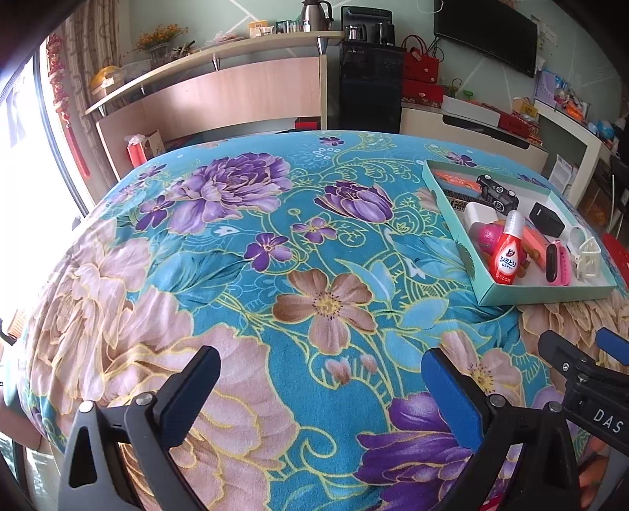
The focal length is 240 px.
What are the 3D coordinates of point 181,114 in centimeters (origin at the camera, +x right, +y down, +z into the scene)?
(-88.7, -104.6, 110.4)

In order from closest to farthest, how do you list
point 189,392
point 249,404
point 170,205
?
point 189,392 → point 249,404 → point 170,205

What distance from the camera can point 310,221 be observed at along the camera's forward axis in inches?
9.65

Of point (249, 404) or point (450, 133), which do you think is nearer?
point (249, 404)

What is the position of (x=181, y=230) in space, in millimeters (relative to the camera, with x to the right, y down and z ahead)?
(-159, -54, 244)

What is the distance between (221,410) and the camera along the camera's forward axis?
12.9 centimetres

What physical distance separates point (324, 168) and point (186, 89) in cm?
144.8

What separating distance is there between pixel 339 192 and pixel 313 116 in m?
1.305

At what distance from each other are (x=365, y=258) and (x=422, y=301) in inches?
2.47

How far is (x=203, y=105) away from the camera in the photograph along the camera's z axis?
1087mm

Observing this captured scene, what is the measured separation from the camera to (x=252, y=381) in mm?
142

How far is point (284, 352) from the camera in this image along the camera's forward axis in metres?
0.156

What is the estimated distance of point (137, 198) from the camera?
11.90 inches

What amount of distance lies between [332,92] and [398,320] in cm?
155.1

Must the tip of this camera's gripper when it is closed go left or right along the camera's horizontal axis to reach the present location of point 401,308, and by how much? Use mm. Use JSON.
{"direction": "right", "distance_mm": 63}

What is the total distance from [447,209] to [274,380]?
23.4cm

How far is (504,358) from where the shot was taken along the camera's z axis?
14.0 cm

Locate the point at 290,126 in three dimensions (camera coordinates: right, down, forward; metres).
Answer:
(-0.191, -1.011, 1.387)

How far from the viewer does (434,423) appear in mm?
119

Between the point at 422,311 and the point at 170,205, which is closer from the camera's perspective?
the point at 422,311

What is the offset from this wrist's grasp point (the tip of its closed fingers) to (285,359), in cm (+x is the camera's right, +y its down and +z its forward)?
(-2.2, 2.0, 2.1)

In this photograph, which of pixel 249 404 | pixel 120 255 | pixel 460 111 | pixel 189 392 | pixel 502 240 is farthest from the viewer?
pixel 460 111

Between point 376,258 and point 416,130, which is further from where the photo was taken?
point 416,130

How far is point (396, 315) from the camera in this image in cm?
17.2

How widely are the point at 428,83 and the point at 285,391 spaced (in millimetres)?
1658

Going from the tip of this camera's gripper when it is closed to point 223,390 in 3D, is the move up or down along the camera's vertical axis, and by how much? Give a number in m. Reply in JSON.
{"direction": "down", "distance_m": 0.039}

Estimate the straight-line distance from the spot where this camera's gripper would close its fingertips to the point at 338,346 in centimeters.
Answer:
3.2
